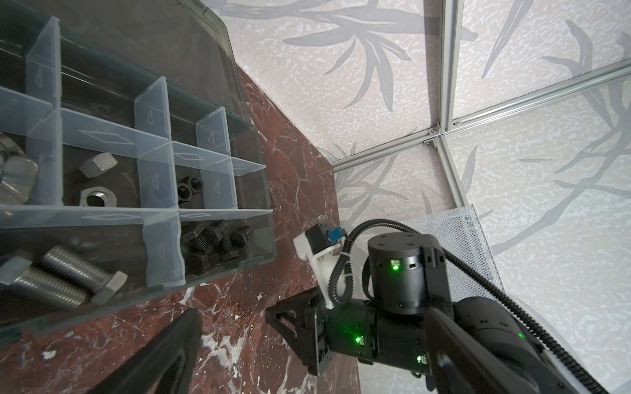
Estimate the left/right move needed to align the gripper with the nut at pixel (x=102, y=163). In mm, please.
Left 174 millimeters.

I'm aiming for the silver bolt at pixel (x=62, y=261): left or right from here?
Left.

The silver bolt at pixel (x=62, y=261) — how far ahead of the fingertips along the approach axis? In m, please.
Roughly 0.062 meters.

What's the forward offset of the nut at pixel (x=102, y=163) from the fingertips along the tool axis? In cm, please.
Roughly 11.6 centimeters.

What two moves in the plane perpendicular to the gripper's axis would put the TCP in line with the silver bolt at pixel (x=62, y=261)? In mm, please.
Left 177 millimeters, then down 22 millimeters.

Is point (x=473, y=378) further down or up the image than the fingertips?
Down.

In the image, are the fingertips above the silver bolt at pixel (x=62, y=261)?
No.

